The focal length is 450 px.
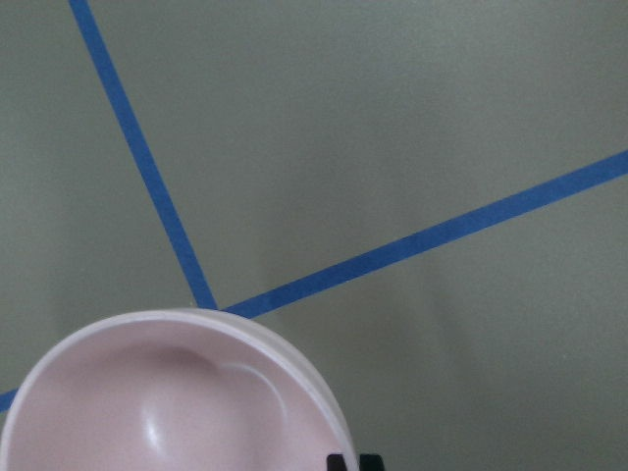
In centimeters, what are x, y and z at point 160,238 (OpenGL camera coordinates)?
(-8.5, -0.3, -25.0)

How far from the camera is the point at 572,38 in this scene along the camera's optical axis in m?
0.209

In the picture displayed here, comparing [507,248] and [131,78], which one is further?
[131,78]

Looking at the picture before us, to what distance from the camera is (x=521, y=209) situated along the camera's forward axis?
21.9 centimetres

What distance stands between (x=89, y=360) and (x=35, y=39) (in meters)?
0.192

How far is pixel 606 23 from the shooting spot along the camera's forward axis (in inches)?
8.11

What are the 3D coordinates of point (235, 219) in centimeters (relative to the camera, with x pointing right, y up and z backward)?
(-4.2, 0.8, -24.4)

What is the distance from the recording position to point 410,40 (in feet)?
0.734

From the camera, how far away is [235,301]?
0.248 m

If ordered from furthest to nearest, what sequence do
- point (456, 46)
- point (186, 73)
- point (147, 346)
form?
point (186, 73)
point (456, 46)
point (147, 346)

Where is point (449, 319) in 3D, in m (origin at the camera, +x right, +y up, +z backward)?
(0.069, -0.043, -0.229)

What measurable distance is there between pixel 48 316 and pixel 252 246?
0.130 metres

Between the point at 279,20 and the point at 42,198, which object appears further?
the point at 42,198

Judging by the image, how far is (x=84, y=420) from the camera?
0.192 meters

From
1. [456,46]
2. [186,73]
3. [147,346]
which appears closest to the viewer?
[147,346]

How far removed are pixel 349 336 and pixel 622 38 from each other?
191 millimetres

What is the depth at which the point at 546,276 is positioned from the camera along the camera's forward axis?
0.716 feet

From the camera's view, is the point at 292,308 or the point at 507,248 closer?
the point at 507,248

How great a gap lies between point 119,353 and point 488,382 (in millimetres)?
176

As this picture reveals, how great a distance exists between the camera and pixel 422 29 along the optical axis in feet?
0.730

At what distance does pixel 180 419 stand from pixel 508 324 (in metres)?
0.164

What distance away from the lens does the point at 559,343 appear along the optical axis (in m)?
0.220
